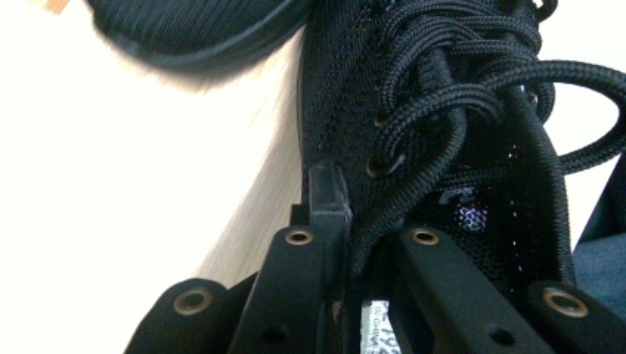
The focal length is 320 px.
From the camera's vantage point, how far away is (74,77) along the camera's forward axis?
17.7 cm

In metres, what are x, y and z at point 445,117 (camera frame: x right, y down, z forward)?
(0.036, -0.016, 0.086)

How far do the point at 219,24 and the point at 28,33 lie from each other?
0.13m

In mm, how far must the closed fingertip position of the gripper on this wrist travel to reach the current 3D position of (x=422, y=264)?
51

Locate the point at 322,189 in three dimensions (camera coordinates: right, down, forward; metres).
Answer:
(0.003, 0.003, 0.092)

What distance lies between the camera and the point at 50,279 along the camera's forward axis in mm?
167

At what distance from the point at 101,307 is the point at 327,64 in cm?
16.7

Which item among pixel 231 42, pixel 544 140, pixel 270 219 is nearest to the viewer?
pixel 544 140

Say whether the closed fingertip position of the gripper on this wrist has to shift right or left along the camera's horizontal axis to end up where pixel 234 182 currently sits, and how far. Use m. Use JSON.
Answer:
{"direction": "left", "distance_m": 0.052}

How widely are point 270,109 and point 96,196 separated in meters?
0.10

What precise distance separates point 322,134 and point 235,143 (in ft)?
0.22

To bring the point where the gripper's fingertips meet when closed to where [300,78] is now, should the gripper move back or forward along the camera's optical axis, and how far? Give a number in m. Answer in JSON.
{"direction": "forward", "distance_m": 0.053}

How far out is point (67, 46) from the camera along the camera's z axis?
0.18 m

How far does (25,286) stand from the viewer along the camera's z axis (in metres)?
0.17

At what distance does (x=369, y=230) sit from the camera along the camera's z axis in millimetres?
81

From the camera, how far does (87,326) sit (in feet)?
0.54

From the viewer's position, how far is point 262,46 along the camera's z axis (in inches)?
6.36

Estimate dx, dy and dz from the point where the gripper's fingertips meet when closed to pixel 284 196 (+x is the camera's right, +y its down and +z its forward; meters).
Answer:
(-0.025, 0.003, 0.058)

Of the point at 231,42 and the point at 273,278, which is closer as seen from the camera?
the point at 273,278

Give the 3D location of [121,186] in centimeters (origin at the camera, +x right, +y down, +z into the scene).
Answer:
(-10.3, 0.5, 17.2)

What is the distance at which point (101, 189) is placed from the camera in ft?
0.56

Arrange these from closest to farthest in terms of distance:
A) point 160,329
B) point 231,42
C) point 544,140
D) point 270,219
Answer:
point 160,329 < point 544,140 < point 231,42 < point 270,219

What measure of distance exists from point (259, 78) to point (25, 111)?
130 millimetres

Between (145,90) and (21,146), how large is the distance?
0.07 m

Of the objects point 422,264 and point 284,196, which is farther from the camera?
point 284,196

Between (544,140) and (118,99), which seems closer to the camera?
(544,140)

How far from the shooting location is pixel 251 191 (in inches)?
6.78
